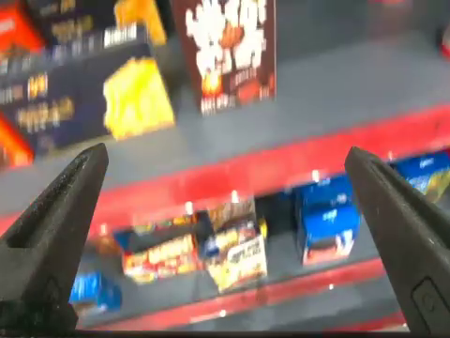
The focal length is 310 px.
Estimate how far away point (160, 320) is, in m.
0.608
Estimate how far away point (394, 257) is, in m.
0.089
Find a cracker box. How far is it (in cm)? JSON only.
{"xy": [224, 27], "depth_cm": 27.9}
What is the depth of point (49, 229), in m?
0.079
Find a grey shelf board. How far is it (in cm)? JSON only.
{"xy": [366, 71], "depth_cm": 35.3}
